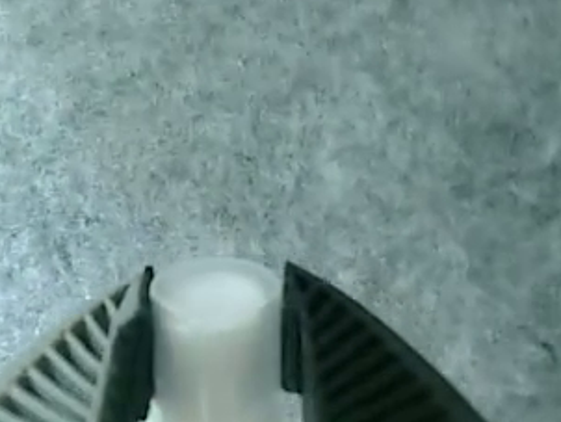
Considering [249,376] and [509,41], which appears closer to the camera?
[249,376]

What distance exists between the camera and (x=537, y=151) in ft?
0.78

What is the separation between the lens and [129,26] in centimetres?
27.2

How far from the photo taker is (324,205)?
24.8cm

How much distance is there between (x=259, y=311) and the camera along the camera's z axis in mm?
121

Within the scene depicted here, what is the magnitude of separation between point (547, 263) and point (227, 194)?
0.309 feet

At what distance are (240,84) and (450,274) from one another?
86 millimetres

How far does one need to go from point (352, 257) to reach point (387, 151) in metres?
0.03

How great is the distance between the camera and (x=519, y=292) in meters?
0.23

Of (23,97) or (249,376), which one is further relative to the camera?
(23,97)

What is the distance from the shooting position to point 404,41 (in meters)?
0.25

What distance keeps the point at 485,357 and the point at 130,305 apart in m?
0.14

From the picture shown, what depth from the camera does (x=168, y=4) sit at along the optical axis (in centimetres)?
27.1

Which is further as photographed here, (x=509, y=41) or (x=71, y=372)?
(x=509, y=41)

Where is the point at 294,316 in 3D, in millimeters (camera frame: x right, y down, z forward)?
(2, 15, 122)

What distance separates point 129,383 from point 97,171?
0.17 metres

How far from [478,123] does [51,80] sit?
0.14 m

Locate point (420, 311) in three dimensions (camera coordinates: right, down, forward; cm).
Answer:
(4.0, 2.8, 23.8)

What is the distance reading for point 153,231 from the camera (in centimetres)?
25.9

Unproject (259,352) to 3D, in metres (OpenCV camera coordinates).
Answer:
(-0.003, 0.021, 0.124)

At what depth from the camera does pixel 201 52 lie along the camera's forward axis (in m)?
0.27
